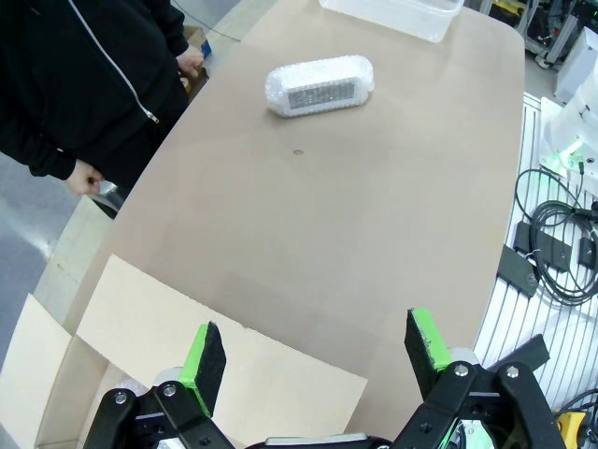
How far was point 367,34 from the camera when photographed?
0.621 metres

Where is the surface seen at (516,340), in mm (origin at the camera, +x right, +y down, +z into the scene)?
(421, 218, 533)

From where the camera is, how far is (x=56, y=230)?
155.7 cm

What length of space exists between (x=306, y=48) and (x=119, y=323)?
1.936 feet

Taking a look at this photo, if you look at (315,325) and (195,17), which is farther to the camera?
(195,17)

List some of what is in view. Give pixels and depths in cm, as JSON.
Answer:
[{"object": "wrapped clock", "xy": [320, 85], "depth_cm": 49.2}]

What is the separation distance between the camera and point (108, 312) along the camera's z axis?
1.189 feet

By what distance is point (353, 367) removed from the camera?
0.420 meters

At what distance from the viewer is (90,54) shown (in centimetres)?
45.4

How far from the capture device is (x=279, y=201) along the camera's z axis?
50.9 centimetres

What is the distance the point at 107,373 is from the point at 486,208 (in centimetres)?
65.1

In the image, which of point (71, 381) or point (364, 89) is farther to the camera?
point (364, 89)

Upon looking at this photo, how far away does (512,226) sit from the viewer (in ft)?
1.983

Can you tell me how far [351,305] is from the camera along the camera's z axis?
1.471 feet

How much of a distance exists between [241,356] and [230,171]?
305 millimetres

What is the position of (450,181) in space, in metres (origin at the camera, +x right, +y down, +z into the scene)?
(0.242, -0.074, 0.497)

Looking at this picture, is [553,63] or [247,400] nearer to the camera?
[247,400]

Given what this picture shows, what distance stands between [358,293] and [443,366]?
361 mm
